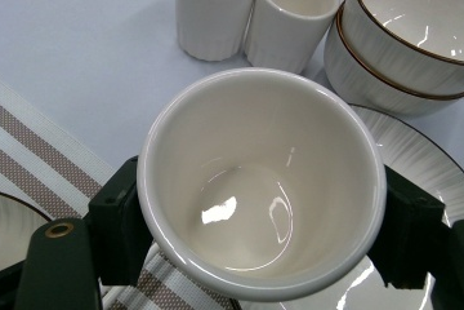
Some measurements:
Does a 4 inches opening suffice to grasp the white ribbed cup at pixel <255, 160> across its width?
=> yes
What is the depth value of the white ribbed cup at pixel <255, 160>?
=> 0.116 meters
